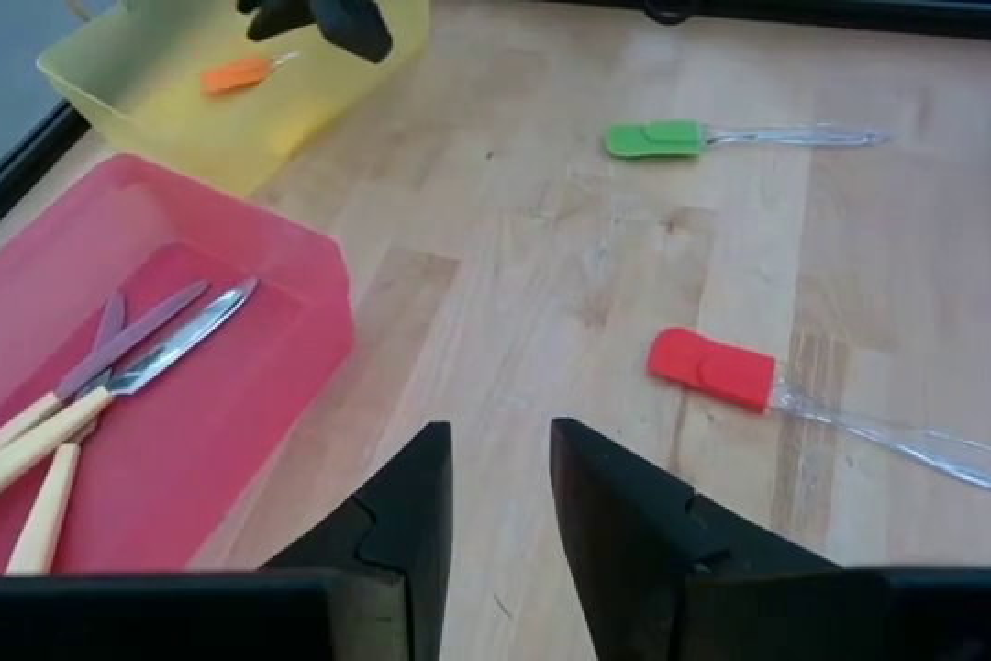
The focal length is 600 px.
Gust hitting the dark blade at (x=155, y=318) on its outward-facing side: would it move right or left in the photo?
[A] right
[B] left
A

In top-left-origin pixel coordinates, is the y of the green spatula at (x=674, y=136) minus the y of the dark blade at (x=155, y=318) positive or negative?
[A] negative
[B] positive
A

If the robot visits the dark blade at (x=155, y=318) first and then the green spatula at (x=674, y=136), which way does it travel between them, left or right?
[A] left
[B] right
B

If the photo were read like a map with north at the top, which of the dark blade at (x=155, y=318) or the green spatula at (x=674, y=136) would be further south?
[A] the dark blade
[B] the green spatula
A

